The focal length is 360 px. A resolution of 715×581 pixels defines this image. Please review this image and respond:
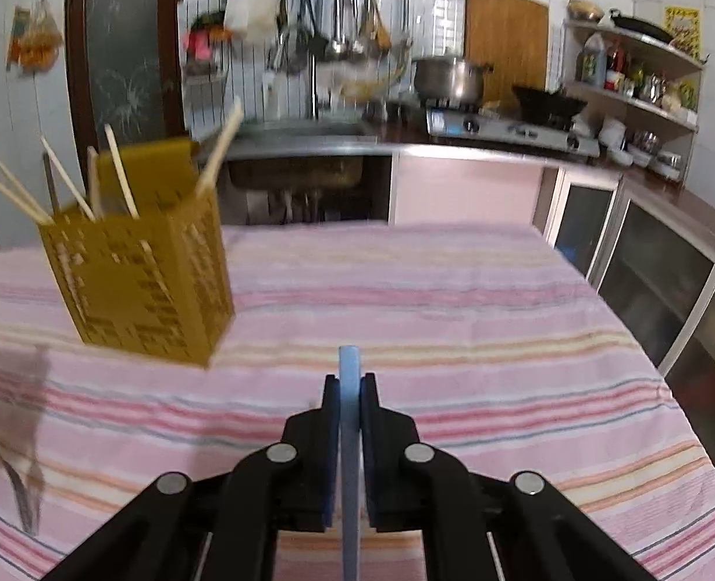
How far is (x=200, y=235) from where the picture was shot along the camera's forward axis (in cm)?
25.0

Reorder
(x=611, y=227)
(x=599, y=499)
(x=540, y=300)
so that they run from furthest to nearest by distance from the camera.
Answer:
(x=611, y=227), (x=540, y=300), (x=599, y=499)

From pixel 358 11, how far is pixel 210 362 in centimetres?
142.5

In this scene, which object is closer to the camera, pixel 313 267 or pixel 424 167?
pixel 313 267

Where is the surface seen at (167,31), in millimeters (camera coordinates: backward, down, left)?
(-1076, -1118, 804)

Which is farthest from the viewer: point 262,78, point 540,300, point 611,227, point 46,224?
point 262,78

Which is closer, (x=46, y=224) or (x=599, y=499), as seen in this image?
(x=599, y=499)

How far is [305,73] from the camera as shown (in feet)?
4.003

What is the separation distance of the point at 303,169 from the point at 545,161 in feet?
2.547

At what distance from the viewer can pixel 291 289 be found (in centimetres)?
34.5

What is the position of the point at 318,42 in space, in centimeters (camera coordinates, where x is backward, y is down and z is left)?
(-109.1, -91.8, 13.7)

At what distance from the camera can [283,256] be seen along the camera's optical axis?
15.40 inches

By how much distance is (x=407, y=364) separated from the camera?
0.270 metres

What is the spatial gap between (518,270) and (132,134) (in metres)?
1.714

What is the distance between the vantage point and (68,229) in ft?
0.674

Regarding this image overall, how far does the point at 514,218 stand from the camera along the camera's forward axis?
46.66 inches

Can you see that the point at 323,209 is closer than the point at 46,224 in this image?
No

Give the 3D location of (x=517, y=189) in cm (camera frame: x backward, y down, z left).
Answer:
(-111.4, -34.4, -55.1)

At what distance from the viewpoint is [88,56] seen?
1046 mm

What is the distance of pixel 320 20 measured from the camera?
109.2 centimetres

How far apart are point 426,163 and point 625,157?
40.33 inches

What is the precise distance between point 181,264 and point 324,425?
18.6 cm

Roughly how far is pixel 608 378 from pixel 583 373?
1.00 inches
